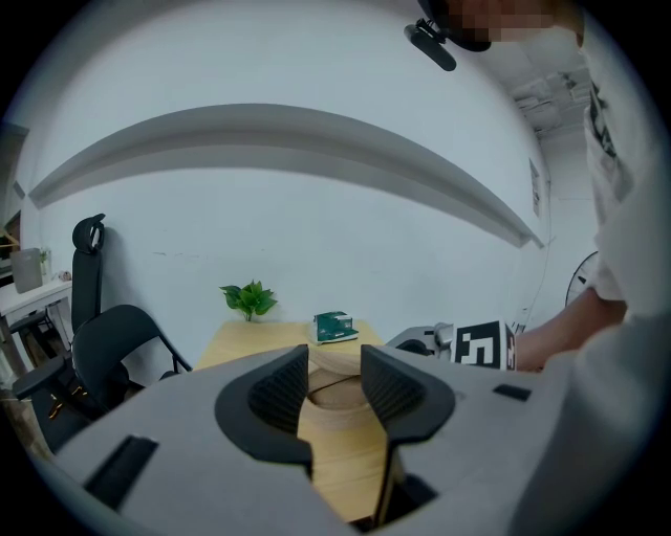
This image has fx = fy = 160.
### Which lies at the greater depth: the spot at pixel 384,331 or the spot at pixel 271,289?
the spot at pixel 384,331

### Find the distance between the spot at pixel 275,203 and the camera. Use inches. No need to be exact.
21 inches

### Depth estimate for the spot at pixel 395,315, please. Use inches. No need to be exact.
30 inches

